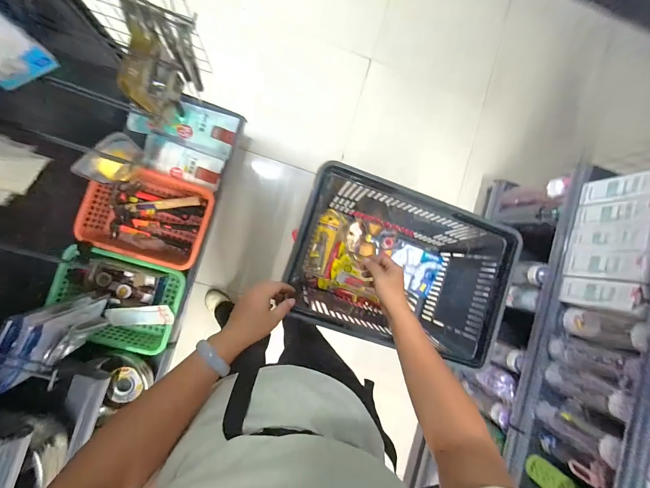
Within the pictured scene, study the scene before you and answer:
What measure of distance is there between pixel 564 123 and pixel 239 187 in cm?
168.0

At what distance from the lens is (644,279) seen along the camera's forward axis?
0.690 m

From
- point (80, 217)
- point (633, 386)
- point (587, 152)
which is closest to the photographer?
point (633, 386)

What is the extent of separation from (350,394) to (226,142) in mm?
946

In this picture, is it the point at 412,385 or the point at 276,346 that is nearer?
the point at 412,385

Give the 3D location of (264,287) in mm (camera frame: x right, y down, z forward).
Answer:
(-93, 67, 439)

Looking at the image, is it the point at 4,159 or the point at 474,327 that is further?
the point at 474,327

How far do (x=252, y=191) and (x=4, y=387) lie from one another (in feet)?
2.799

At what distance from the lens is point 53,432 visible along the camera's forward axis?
66.4 centimetres

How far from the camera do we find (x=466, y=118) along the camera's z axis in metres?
1.276

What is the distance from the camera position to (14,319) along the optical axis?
22.11 inches

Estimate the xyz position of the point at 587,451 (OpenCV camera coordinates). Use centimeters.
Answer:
(65.7, 51.8, 72.0)

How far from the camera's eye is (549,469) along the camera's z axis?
79.5cm

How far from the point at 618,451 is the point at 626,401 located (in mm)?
110

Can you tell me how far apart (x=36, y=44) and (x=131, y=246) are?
614 millimetres

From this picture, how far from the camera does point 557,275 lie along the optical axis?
2.959 ft

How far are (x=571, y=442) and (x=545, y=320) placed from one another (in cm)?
32.2

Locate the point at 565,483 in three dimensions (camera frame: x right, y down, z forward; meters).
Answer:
(0.628, 0.623, 0.750)

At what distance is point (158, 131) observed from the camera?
96.8cm

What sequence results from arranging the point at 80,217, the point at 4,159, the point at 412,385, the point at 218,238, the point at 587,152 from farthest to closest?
the point at 587,152, the point at 218,238, the point at 80,217, the point at 4,159, the point at 412,385

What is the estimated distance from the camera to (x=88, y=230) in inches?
35.96

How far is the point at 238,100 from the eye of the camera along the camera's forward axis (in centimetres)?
125.6

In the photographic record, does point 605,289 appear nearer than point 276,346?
Yes
